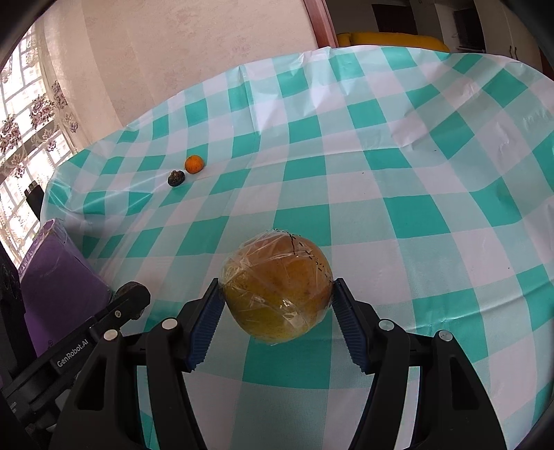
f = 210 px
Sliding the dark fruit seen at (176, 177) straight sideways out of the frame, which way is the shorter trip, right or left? left
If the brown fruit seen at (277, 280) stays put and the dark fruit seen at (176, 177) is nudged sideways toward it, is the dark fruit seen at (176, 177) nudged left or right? right
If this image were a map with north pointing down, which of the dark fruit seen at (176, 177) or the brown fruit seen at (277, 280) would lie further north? the brown fruit
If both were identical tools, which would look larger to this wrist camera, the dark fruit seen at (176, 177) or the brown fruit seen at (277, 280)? the brown fruit
